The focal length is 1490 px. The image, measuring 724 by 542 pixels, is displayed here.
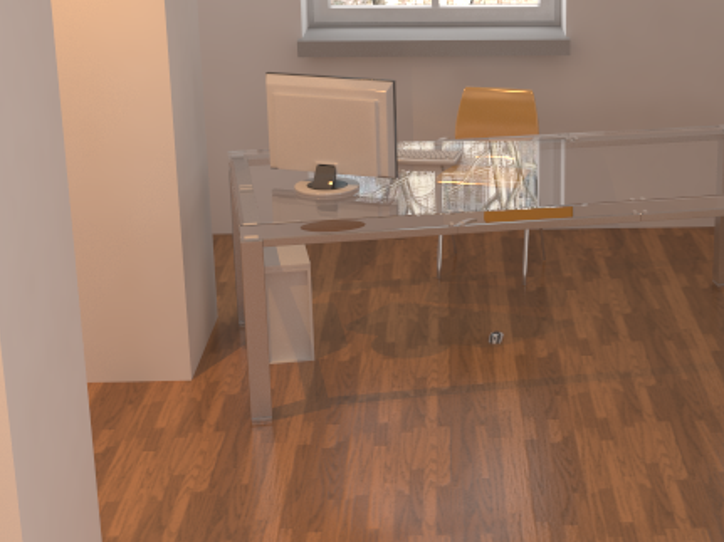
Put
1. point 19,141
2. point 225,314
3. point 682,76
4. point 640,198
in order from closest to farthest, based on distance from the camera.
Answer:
point 19,141 → point 640,198 → point 225,314 → point 682,76

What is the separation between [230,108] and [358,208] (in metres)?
2.27

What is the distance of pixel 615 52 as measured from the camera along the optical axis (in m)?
7.33

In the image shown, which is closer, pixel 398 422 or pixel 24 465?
pixel 24 465

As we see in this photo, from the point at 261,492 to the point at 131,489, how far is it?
0.43 meters

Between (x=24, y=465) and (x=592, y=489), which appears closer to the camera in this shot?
(x=24, y=465)

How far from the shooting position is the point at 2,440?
140 inches

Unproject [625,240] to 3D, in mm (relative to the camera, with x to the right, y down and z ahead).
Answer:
(1325, -151, 7412)

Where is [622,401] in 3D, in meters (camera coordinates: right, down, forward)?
(0.98, 0.49, 5.54)

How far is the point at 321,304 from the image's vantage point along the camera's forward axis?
21.9 ft

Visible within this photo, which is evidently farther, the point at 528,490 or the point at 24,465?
the point at 528,490

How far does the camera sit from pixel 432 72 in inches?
292

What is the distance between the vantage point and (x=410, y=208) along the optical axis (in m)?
5.41

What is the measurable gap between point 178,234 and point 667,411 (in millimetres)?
1948

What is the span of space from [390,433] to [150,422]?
0.89m

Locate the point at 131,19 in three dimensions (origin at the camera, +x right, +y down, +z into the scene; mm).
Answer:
(-819, -907, 5478)

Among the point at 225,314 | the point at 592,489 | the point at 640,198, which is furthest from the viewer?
the point at 225,314

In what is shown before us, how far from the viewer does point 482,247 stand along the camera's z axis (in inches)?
291

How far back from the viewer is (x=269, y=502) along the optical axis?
4.91m

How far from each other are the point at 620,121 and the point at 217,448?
122 inches

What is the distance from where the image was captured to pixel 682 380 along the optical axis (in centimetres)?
571

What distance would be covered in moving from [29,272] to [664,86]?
4.42 meters

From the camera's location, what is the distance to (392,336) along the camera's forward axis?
6278mm
